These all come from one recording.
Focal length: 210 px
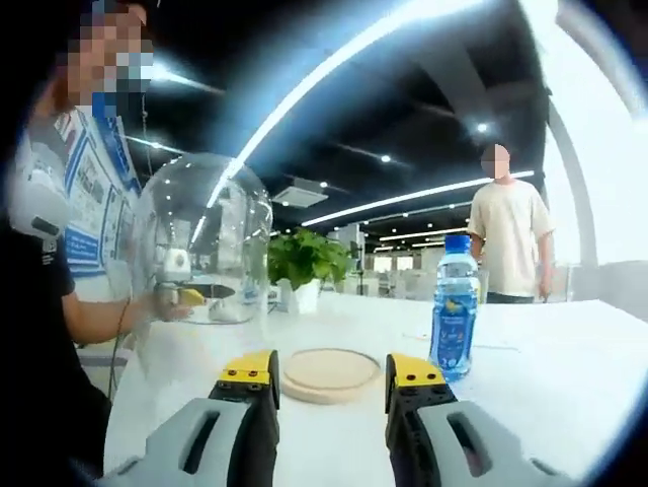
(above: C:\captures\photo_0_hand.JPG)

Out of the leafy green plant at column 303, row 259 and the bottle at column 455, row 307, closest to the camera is the bottle.
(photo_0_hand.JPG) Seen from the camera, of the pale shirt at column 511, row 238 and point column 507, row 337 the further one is the pale shirt at column 511, row 238.
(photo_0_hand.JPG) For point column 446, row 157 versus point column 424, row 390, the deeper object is point column 446, row 157.
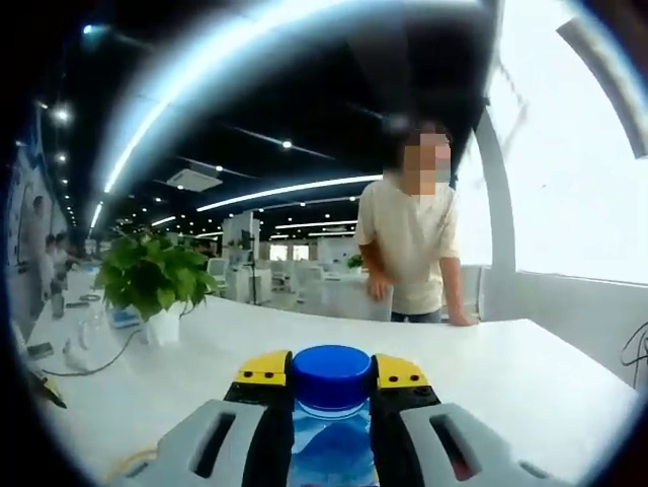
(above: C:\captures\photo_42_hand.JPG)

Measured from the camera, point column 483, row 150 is 205 cm away.
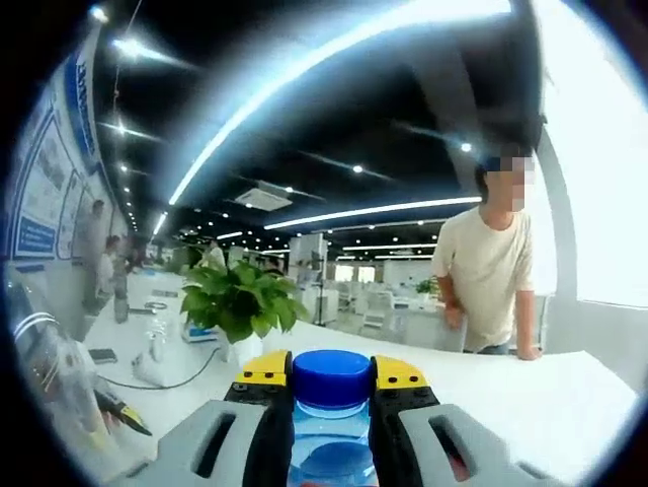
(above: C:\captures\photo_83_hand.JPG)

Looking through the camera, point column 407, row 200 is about 388 cm away.
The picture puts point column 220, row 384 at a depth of 40 cm.
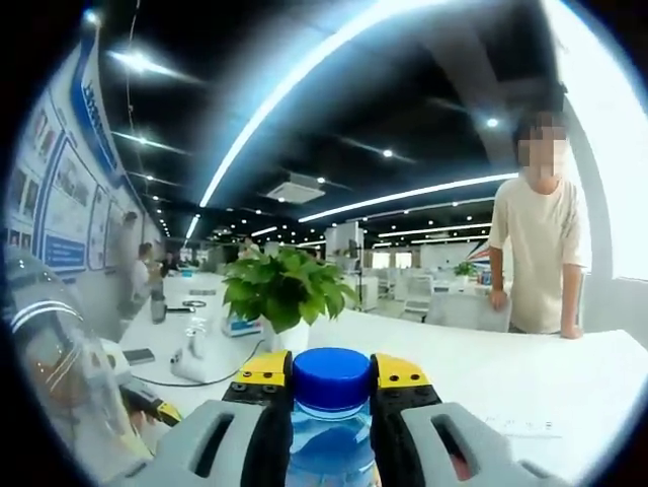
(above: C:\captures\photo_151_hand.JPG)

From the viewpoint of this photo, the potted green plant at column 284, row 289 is 51 cm away.
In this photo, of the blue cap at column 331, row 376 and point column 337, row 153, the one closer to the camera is the blue cap at column 331, row 376.
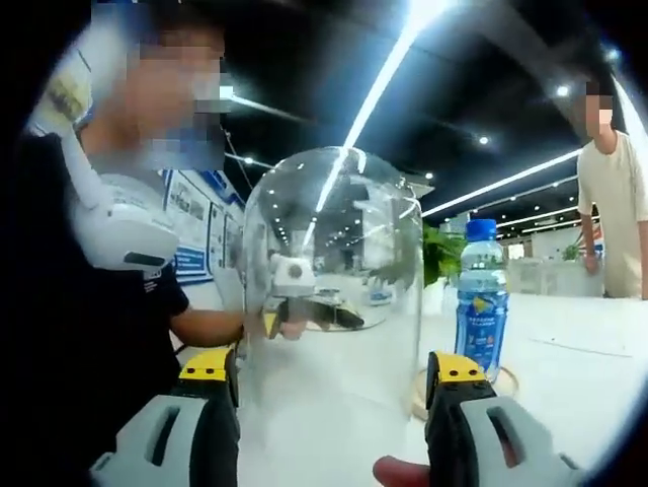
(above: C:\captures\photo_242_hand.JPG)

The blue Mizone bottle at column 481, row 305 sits 18 cm from the camera.
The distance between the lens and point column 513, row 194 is 346 cm.
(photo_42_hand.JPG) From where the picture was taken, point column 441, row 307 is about 91 cm away.
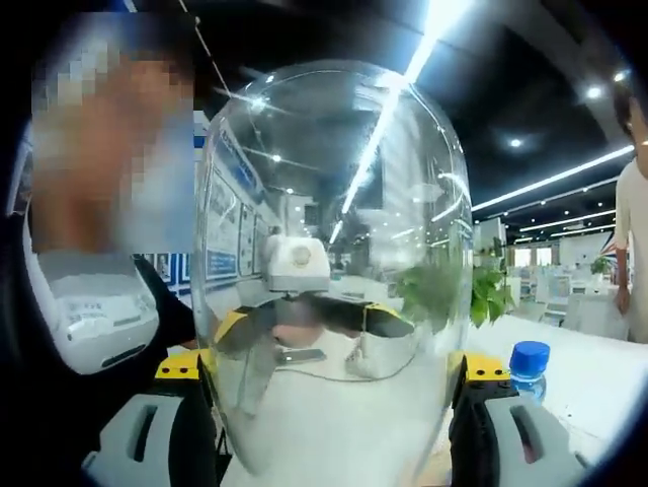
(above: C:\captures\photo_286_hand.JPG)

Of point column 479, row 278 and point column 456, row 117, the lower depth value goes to point column 479, row 278.
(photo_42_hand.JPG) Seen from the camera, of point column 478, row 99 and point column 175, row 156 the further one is point column 175, row 156.
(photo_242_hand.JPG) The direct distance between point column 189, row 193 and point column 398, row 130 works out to 294 cm.
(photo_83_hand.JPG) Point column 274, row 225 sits 519 cm from the camera.
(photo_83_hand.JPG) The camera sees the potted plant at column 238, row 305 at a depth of 49 cm.
